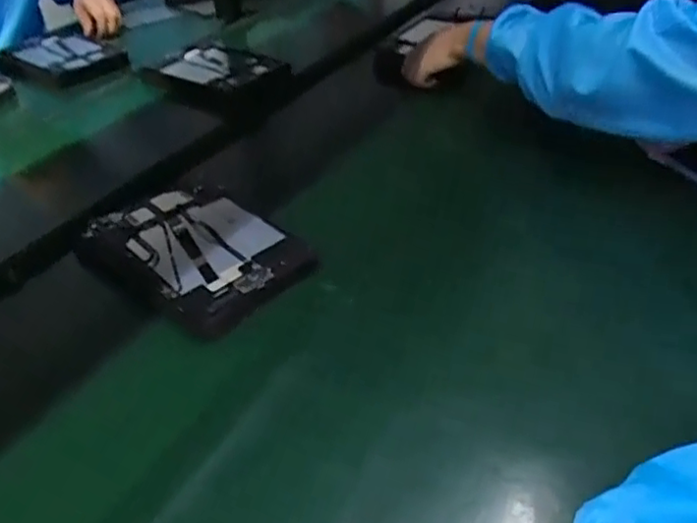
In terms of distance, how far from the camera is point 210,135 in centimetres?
112.1

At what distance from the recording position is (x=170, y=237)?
677 millimetres

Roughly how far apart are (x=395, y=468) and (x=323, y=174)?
2.383 feet

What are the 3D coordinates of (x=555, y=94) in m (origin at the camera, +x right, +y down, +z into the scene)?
(0.235, -0.189, 0.699)

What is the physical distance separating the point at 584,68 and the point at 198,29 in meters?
0.990

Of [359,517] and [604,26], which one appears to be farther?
[604,26]

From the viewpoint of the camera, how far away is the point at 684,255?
0.773 m

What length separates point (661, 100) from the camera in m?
0.618

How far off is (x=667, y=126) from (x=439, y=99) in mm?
367

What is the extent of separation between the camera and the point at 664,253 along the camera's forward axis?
78.6 centimetres

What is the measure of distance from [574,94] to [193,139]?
703 millimetres

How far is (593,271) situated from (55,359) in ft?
2.271

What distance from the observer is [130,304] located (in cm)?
59.5

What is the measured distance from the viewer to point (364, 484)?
0.466 m

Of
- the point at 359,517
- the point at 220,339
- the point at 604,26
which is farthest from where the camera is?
the point at 604,26

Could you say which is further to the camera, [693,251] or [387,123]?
[387,123]

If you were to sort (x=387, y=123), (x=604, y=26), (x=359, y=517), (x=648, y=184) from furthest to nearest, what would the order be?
(x=387, y=123) → (x=648, y=184) → (x=604, y=26) → (x=359, y=517)

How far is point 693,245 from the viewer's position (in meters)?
0.761

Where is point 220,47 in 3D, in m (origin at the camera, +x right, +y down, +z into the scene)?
(-0.240, -0.401, 1.156)

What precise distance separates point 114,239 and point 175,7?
94.1 cm

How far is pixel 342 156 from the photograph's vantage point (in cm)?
108.1

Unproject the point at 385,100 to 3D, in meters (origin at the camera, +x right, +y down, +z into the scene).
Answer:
(0.059, -0.256, 0.983)
